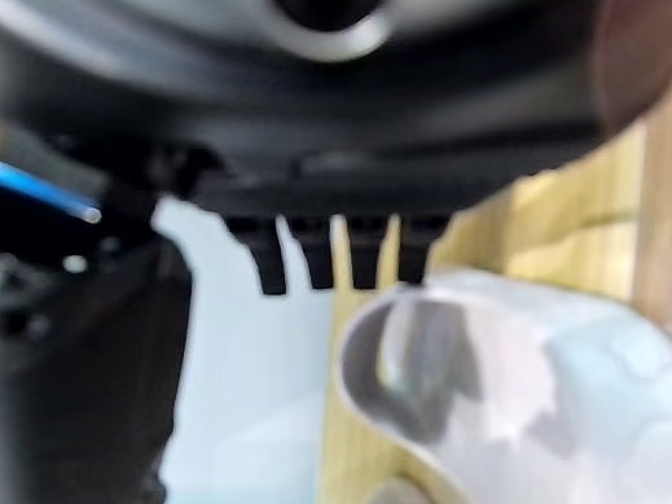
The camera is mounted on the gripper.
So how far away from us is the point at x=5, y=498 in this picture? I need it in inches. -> 2.6 in.
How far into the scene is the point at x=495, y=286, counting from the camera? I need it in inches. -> 5.4 in.
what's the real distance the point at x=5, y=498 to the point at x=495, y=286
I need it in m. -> 0.138 m.
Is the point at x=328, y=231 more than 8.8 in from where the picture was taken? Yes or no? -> No.
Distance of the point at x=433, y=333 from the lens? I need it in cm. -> 18.6 cm.
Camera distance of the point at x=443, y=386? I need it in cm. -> 17.3 cm.
